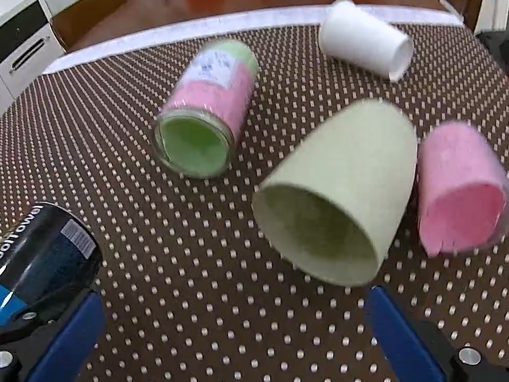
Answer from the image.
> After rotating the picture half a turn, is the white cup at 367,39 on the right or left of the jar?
left
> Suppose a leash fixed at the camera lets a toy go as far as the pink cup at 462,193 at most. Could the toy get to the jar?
no
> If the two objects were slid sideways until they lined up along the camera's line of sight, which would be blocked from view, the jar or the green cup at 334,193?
the jar
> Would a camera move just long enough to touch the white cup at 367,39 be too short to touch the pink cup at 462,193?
no
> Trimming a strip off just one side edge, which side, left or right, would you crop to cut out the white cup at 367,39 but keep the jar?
right
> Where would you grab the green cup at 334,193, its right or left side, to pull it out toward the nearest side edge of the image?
right
